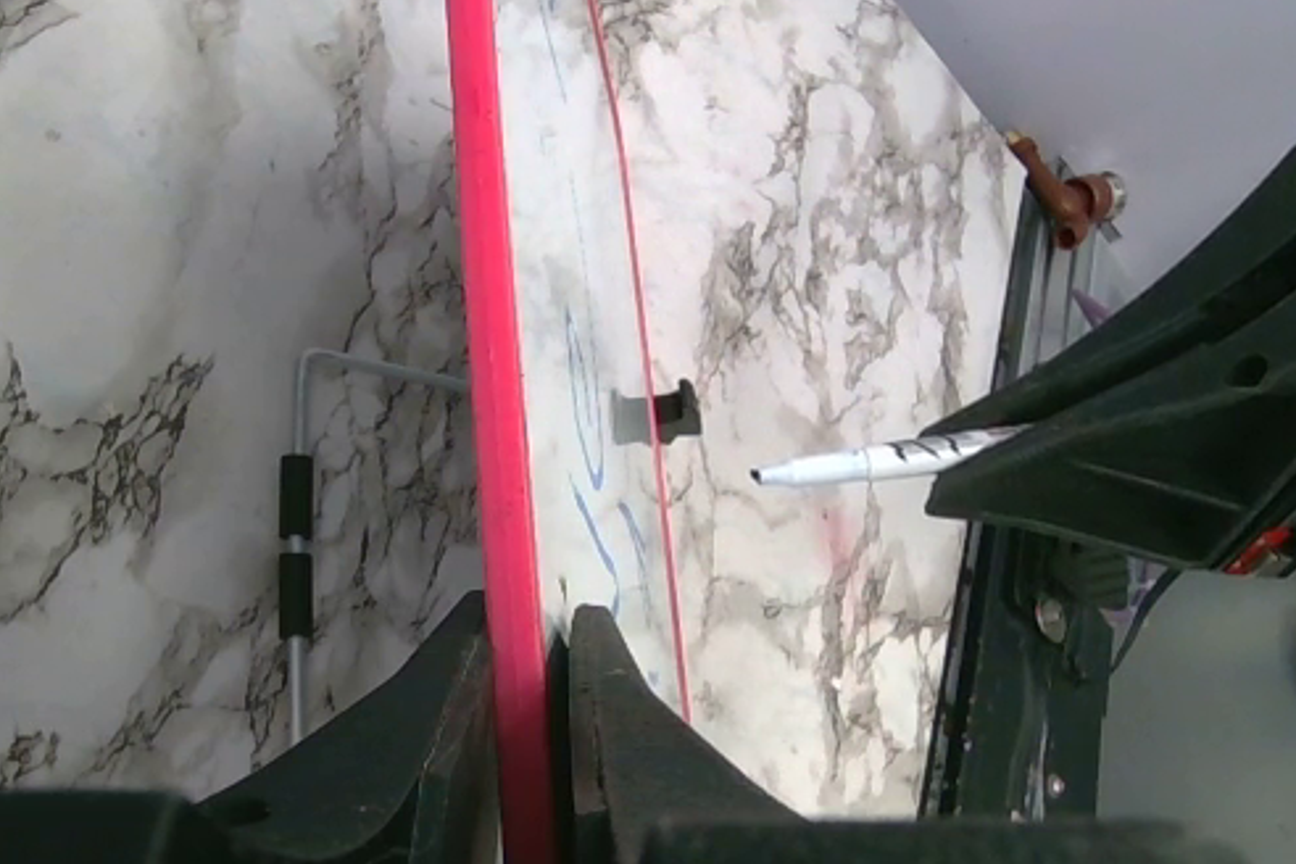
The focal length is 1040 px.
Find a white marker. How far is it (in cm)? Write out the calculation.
Pixel: (920, 457)
Edge pixels: (755, 480), (992, 446)
Size in the image = √((992 − 755)² + (480 − 446)²) = 239 px
Real size ≈ 6.4 cm
Distance = focal length × real size / size in the image = 1040 × 6.4 / 239 = 27.8 cm
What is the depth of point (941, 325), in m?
0.630
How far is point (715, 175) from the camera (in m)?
0.524
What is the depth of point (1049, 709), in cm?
58.4
